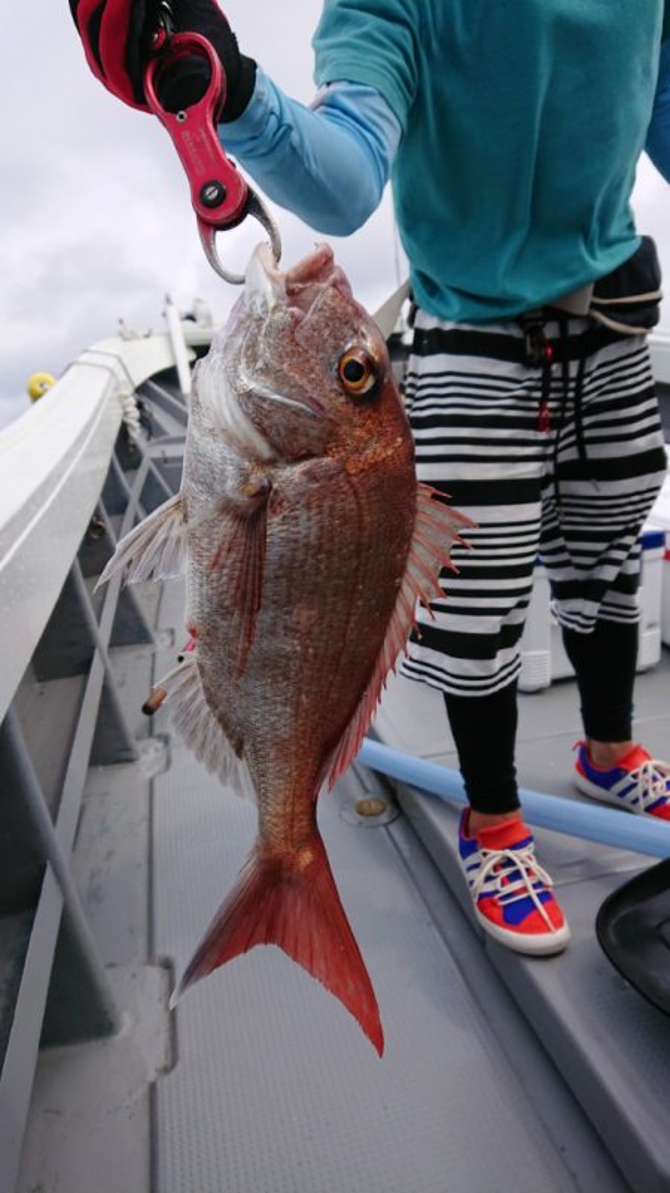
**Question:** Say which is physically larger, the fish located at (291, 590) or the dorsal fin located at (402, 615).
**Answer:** In the comparison of the dorsal fin located at (402, 615) and the fish located at (291, 590), the larger is the fish.

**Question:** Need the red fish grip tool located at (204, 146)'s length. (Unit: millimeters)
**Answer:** The length of the red fish grip tool located at (204, 146) is about 172 millimetres.

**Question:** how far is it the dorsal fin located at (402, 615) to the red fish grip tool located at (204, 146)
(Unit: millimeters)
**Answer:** From the dorsal fin located at (402, 615) to the red fish grip tool located at (204, 146) it is 339 millimetres.

